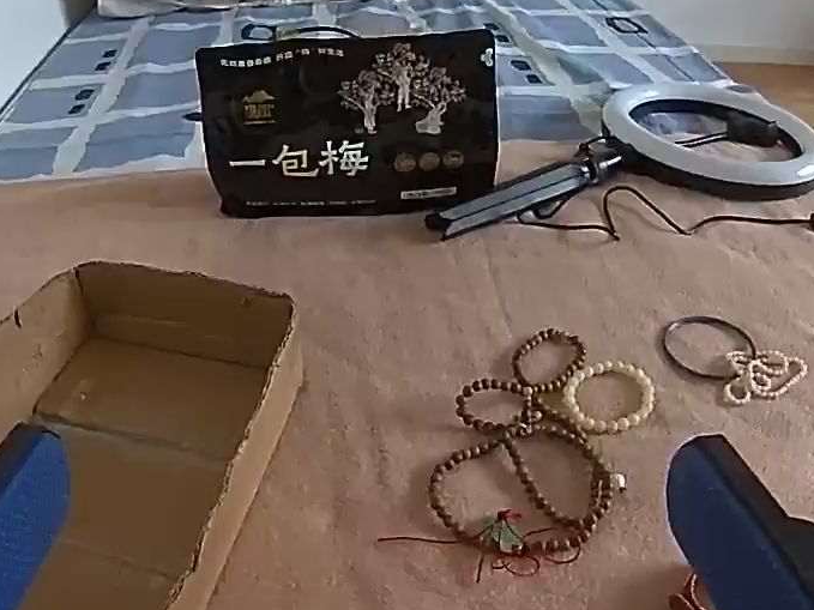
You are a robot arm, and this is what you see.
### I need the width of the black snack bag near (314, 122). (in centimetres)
14.4 cm

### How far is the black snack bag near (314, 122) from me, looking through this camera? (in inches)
23.0 in

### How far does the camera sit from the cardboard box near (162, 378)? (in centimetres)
45.4 cm

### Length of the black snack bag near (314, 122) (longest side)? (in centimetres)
23.6 cm

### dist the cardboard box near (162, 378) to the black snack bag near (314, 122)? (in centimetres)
23.9 cm

